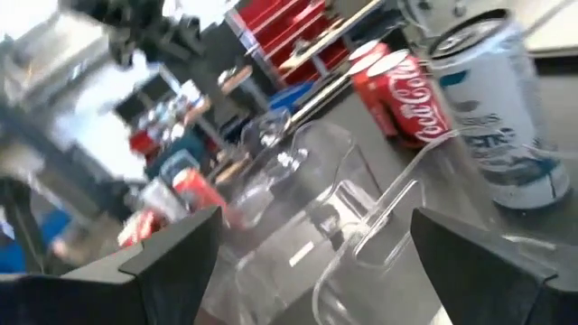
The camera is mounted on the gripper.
Query: In which direction, left or right, would the silver can seen at (482, 64) need to slide to be horizontally centred in this wrist-camera image?
[A] right [B] left
Result: [B] left
Query: To be at the red soda can seen at (374, 46), must the silver can seen at (482, 64) go farther from the camera or closer to it?
[A] farther [B] closer
Result: [A] farther
